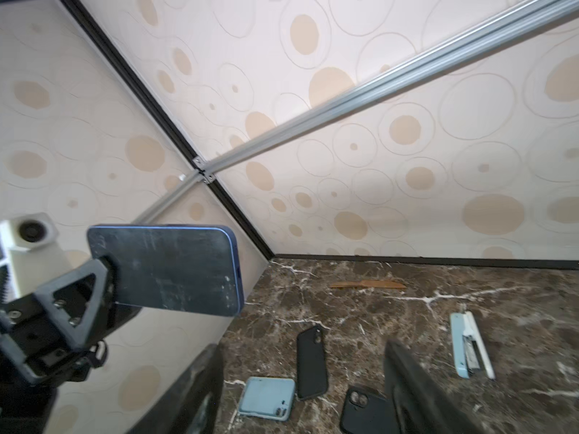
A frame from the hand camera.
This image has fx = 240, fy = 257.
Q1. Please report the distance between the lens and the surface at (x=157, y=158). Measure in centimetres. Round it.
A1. I'd estimate 79 cm.

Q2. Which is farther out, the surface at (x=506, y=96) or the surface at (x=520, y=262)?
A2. The surface at (x=520, y=262) sits farther back.

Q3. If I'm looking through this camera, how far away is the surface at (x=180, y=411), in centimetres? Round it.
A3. Approximately 7 cm.

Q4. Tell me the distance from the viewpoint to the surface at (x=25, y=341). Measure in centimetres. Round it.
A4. That's 22 cm.

